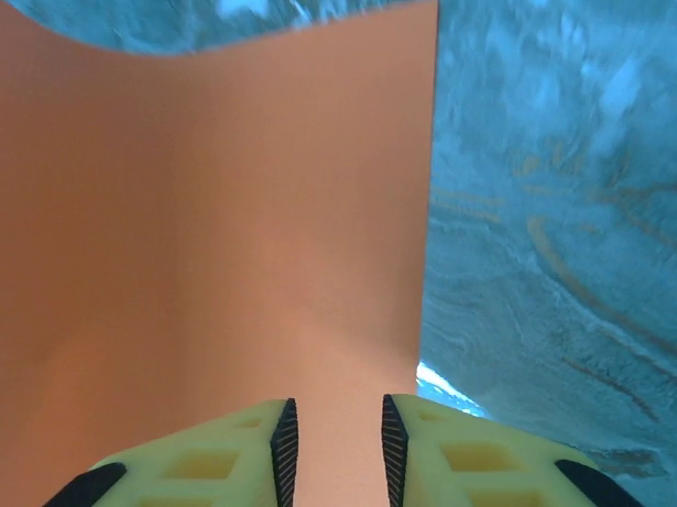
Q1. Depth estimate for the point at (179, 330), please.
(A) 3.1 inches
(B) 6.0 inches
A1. B

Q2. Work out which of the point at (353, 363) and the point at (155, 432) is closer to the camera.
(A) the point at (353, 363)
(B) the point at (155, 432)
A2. A

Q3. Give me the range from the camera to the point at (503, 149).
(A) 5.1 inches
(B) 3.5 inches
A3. B

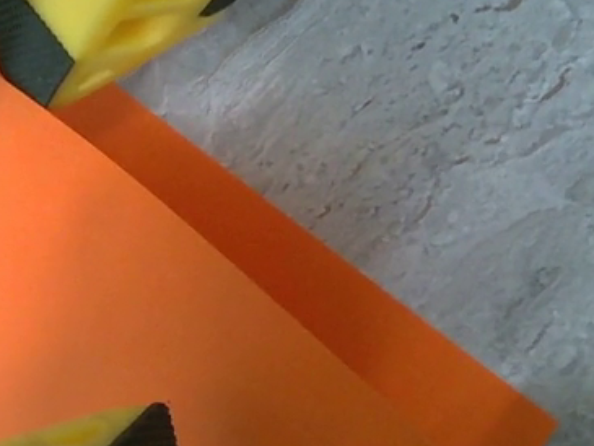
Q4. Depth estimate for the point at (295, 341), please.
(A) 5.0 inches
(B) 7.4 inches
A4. A

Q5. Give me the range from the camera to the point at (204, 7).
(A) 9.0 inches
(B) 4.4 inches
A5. B

